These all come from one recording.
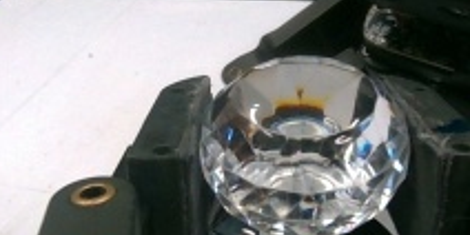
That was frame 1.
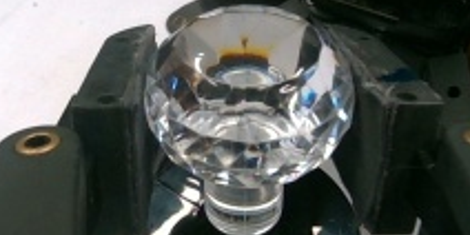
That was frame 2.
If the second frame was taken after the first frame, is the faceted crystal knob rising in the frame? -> yes
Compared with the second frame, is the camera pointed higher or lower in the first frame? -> higher
